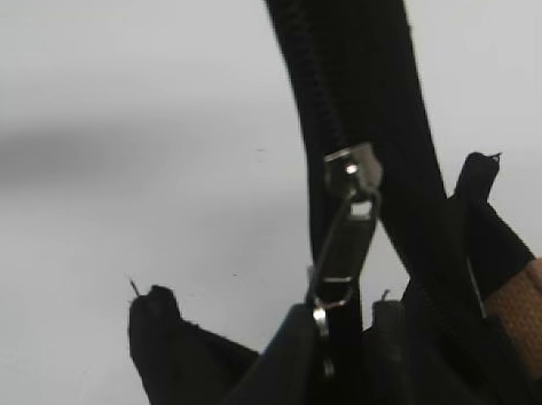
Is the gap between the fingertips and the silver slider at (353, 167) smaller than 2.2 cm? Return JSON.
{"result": false}
